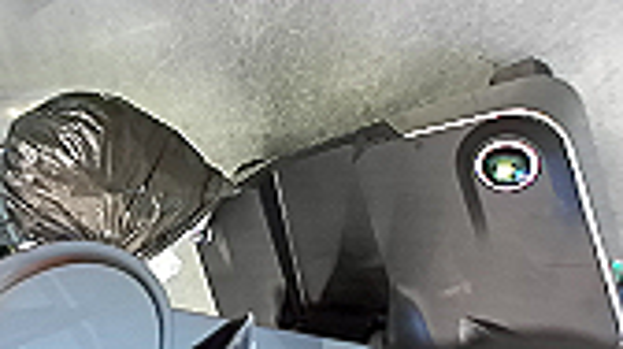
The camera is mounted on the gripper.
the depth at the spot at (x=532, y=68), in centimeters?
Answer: 43.9 centimeters
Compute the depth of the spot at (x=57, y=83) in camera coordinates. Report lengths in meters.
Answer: 1.351 meters
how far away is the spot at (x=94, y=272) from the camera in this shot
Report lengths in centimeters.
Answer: 26.4 centimeters
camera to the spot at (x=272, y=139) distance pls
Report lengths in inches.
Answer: 33.2 inches
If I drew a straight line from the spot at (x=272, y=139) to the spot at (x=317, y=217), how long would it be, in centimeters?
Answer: 35.0 centimeters
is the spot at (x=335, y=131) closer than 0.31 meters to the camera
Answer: no
